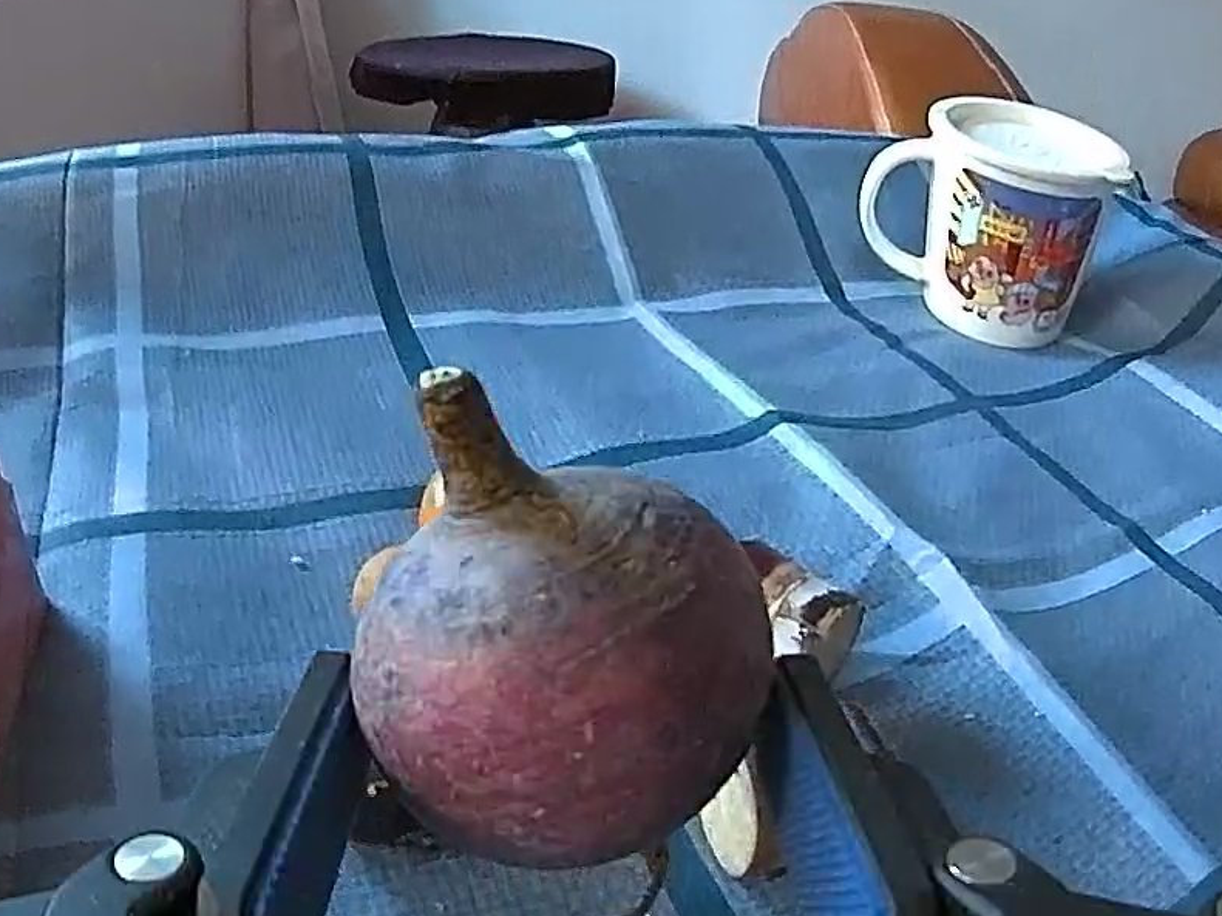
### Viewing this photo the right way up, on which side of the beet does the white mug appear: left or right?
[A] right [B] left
[A] right

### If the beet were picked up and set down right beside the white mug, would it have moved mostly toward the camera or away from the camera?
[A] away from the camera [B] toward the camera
[A] away from the camera

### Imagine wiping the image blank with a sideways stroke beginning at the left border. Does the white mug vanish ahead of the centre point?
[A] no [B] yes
[A] no

